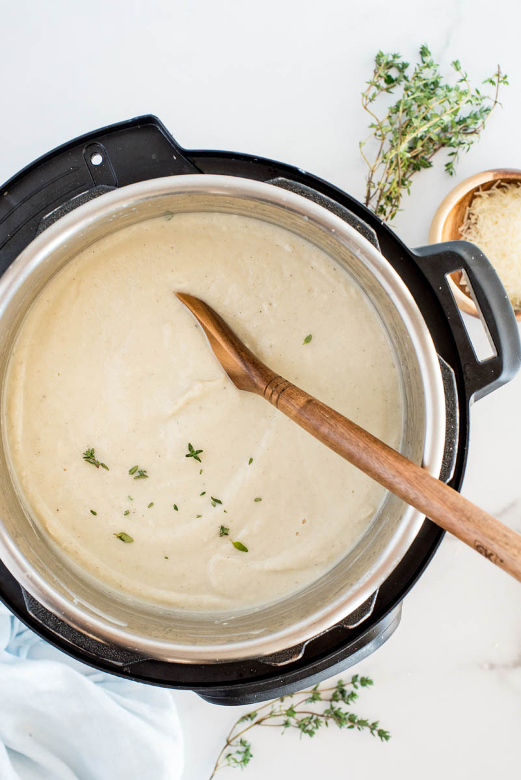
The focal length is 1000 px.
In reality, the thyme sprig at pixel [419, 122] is six centimetres wide.
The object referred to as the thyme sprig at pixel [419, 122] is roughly nine centimetres long.
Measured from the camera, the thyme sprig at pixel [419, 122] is fifty-one centimetres away.
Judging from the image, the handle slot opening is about five centimetres long.
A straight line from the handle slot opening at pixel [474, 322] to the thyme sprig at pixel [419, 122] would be eleven centimetres long.
